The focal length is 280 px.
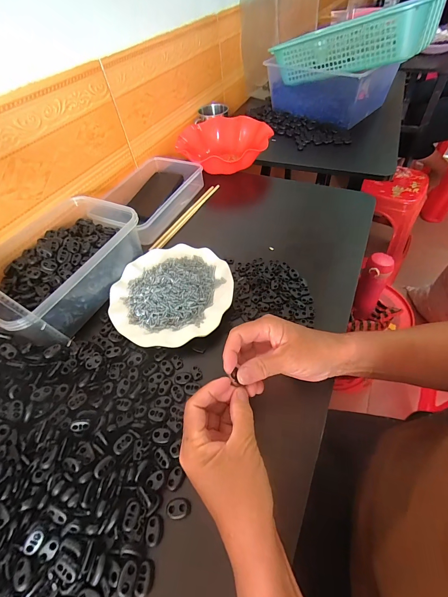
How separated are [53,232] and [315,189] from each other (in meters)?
0.521

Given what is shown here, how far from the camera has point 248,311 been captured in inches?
16.57

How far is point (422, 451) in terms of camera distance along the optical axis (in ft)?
1.059

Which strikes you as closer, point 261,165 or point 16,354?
point 16,354

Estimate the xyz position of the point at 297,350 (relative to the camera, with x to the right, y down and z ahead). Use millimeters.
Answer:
(74, 49, 291)

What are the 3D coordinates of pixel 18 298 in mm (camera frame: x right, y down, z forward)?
(-296, -4, 415)

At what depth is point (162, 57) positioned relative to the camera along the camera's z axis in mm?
585

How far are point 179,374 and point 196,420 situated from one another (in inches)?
4.25

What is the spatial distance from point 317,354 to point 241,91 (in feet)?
3.434

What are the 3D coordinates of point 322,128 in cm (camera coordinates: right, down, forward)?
(26.5, -46.2, 71.2)

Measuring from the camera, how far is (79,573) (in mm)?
267

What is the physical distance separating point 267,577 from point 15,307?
0.332 m

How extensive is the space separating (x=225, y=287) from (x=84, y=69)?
1.473 ft

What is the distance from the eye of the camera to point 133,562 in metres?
0.270

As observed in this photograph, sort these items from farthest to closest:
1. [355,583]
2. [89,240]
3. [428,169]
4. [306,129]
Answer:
[428,169], [306,129], [89,240], [355,583]

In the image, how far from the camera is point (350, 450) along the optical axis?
0.474 metres

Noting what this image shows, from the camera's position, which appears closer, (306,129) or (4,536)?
(4,536)

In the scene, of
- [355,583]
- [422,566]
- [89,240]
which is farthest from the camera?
[89,240]

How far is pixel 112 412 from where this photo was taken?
33.5 centimetres

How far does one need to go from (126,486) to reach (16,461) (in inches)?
4.34

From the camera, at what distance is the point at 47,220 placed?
0.481m

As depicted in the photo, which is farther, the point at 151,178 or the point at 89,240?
the point at 151,178

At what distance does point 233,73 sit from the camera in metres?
0.859
